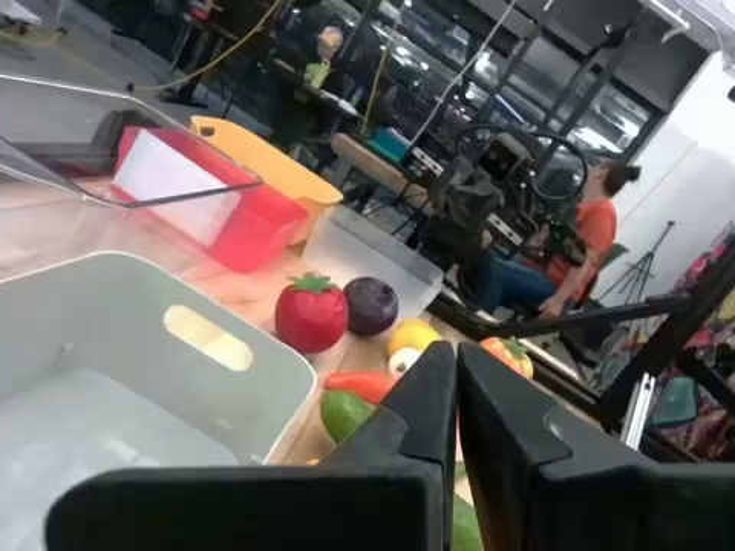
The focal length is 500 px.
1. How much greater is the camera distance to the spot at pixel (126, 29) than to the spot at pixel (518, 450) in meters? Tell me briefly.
About 4.60 m.
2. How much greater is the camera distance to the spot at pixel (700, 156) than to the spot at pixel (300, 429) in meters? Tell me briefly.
About 3.45 m.
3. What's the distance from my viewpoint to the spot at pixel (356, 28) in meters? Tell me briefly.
Depth: 4.11 m.
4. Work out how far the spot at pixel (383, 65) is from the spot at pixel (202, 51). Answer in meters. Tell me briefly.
Close to 1.56 m.
